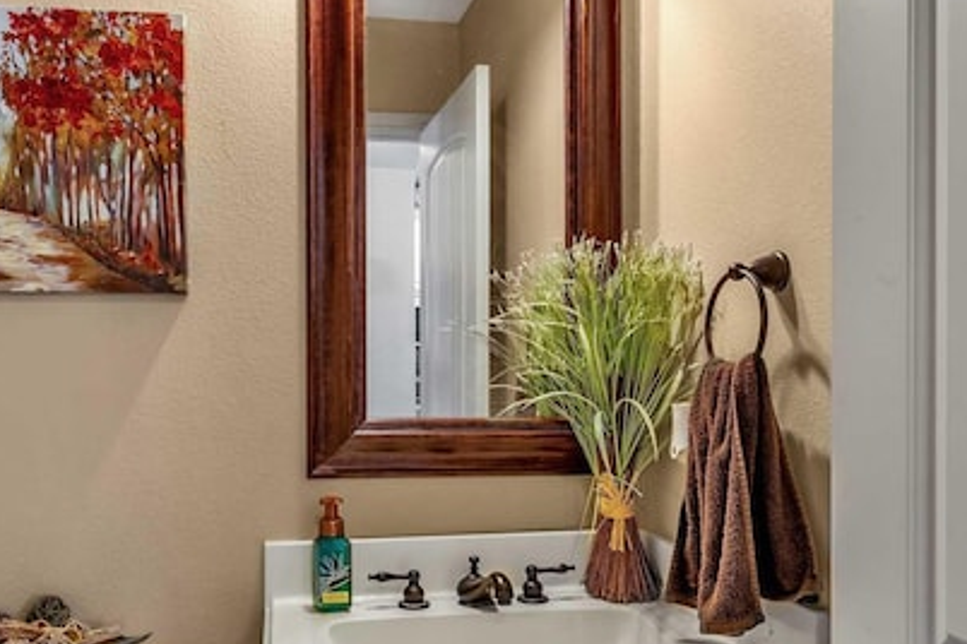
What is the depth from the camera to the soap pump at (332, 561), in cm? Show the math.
Edges: (332, 495), (332, 613)
Physical size across the view: about 19.7 cm
Apparent size = 613 - 495 = 118 px
Focal length: about 920 px
Distance from the camera = focal length * physical size / apparent size = 920 * 19.7 / 118 = 153.6 cm
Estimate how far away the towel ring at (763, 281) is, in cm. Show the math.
Edges: (785, 252), (707, 358)
Physical size across the view: about 17.7 cm
Apparent size = sqrt((785 - 707)^2 + (358 - 252)^2) = 132 px
Distance from the camera = focal length * physical size / apparent size = 920 * 17.7 / 132 = 123.4 cm
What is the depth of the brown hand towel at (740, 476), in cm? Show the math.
Edges: (754, 352), (715, 634)
Physical size across the view: about 35.4 cm
Apparent size = sqrt((754 - 715)^2 + (634 - 352)^2) = 285 px
Distance from the camera = focal length * physical size / apparent size = 920 * 35.4 / 285 = 114.3 cm
